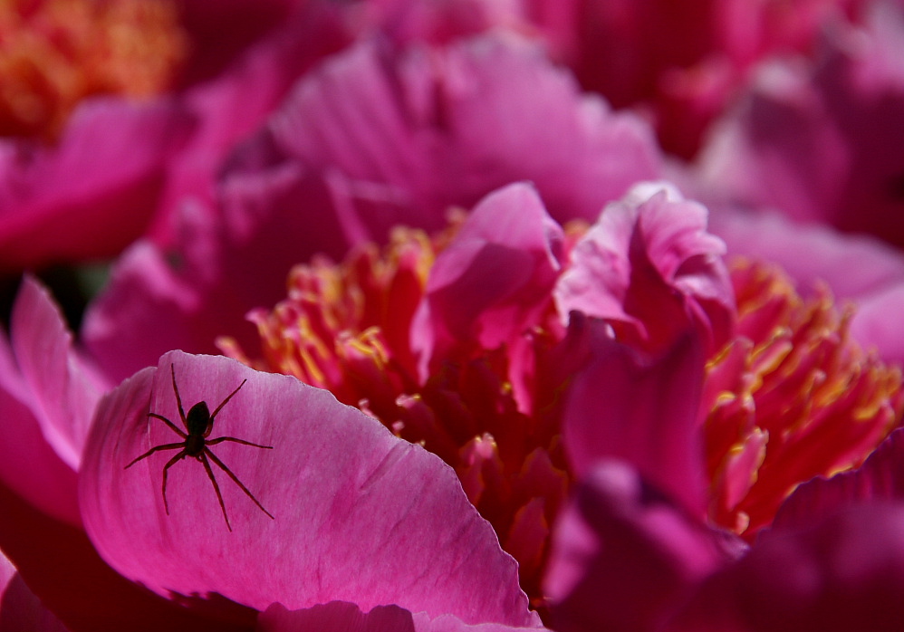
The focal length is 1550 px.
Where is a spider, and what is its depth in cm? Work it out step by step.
Pixel: (199, 445)
Edges: (170, 364), (270, 518)
Apparent size = sqrt((270 - 170)^2 + (518 - 364)^2) = 184 px
Actual size: about 2.1 cm
Distance = focal length * actual size / apparent size = 1550 * 2.1 / 184 = 17.7 cm
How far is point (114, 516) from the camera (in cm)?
18.7
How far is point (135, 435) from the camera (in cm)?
18.3
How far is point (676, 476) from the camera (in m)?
0.173
